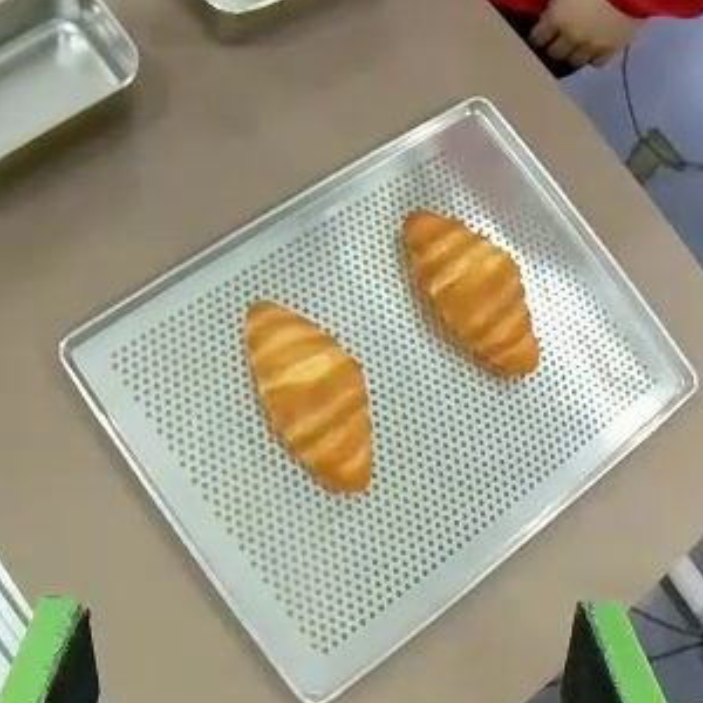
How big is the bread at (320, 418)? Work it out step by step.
Actual span ~ 13.1 cm
Edge pixels: (287, 307), (342, 491)
Span in the image = sqrt((342 - 287)**2 + (491 - 307)**2) = 192 px
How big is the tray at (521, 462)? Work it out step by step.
Actual span ~ 31.0 cm
Edge pixels: (260, 216), (510, 553)
Span in the image = sqrt((510 - 260)**2 + (553 - 216)**2) = 420 px
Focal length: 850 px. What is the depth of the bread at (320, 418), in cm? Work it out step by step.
Depth = focal length * actual span / span in the image = 850 * 13.1 / 192 = 58.0 cm
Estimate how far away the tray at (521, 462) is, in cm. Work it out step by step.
Depth = focal length * actual span / span in the image = 850 * 31.0 / 420 = 62.7 cm
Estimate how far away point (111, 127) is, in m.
0.626
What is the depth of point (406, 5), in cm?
70.8
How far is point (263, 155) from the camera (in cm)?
64.5
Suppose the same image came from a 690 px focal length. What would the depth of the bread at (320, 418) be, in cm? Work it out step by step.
Depth = focal length * actual span / span in the image = 690 * 13.1 / 192 = 47.1 cm
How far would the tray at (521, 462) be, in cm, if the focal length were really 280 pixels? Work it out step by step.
Depth = focal length * actual span / span in the image = 280 * 31.0 / 420 = 20.7 cm
